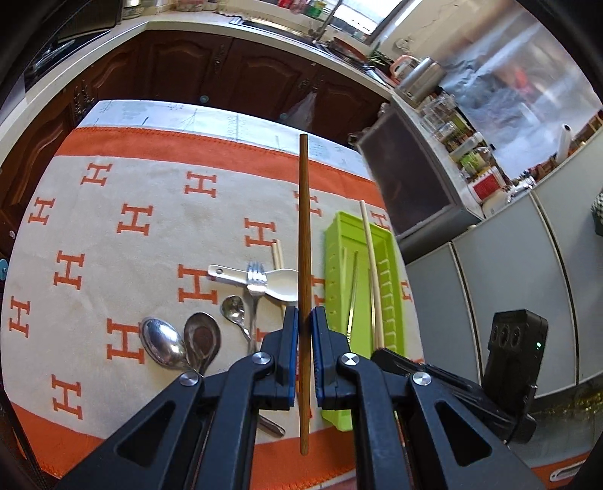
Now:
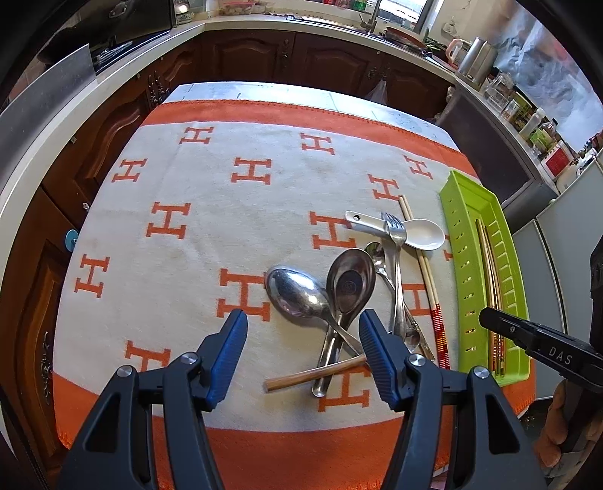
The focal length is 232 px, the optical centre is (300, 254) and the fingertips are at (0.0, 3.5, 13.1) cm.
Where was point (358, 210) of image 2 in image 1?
[223, 262]
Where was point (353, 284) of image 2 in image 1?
[205, 338]
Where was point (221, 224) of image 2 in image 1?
[108, 277]
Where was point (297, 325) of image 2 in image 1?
[165, 368]
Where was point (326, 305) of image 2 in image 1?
[185, 354]
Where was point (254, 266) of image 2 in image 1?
[131, 317]
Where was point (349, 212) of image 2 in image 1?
[212, 266]
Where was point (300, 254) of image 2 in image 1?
[167, 307]
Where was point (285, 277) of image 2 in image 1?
[154, 328]
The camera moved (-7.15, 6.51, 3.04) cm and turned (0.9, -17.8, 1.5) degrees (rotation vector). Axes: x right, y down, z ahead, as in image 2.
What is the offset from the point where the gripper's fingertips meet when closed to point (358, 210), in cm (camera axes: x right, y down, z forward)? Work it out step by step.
Match in image 1: (223, 262)
Lens distortion: too large to triangulate
Estimated depth ≈ 26.3 cm
Right of the camera ≈ 6.9 cm
Down from the camera ≈ -5.1 cm
Offset = (right, down, depth) - fingertips = (6.9, -5.1, 26.3) - (0.0, 3.5, 13.1) = (6.9, -8.6, 13.2) cm
If I closed now, would that point be between the fingertips? no
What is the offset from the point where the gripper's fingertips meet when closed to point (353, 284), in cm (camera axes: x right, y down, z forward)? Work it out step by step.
Match in image 1: (205, 338)
Lens distortion: too large to triangulate
Estimated depth ≈ 19.1 cm
Right of the camera ≈ 4.5 cm
Down from the camera ≈ 2.6 cm
Offset = (right, down, depth) - fingertips = (4.5, 2.6, 19.1) - (0.0, 3.5, 13.1) = (4.5, -0.9, 6.0) cm
If I closed now, would that point be between the fingertips? no
